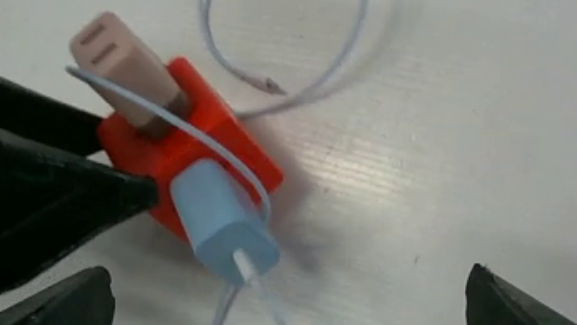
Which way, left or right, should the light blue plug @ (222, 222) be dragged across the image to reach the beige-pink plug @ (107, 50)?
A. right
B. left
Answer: B
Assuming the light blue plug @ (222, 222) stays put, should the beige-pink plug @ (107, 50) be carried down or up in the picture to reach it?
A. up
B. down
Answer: B
